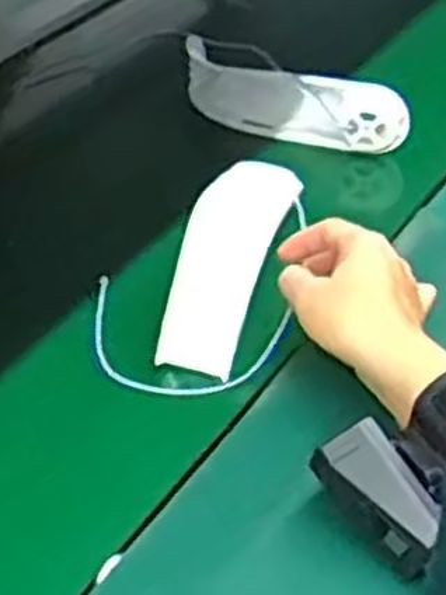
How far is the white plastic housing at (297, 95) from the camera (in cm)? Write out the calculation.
Edge pixels: (189, 76), (409, 133)
Physical size ≈ 16.9 cm
Size in pixels = sqrt((409 - 189)^2 + (133 - 76)^2) = 227 px
Focal length ≈ 1030 px
Distance from the camera = focal length * physical size / size in pixels = 1030 * 16.9 / 227 = 76.7 cm
